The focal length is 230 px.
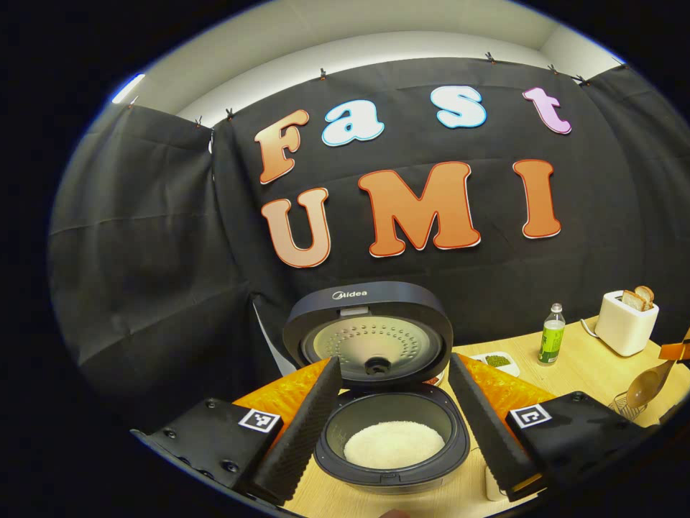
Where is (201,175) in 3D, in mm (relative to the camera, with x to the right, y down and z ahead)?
(-721, -449, 896)

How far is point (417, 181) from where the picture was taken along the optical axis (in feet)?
2.20

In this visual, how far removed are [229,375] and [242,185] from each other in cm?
96.6

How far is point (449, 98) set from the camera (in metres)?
0.57

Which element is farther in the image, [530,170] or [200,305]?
[200,305]

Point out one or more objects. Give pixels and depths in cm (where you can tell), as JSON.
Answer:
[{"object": "wire holder", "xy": [624, 406]}, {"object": "rice cooker", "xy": [387, 403], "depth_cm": 32.5}]

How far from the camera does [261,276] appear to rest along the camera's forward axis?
105.0 centimetres

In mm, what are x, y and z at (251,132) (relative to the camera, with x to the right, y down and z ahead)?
(-493, -693, 912)

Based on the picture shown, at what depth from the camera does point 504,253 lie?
59.7 centimetres

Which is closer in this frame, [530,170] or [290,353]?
[290,353]

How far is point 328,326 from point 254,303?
93.7cm

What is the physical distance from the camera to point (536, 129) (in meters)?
0.46

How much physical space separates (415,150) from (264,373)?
4.294 feet

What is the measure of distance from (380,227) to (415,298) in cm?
55.2

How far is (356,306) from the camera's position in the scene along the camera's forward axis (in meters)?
0.23

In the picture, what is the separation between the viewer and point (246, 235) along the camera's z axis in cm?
101.3

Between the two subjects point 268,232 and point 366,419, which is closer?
point 366,419

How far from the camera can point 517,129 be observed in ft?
1.62
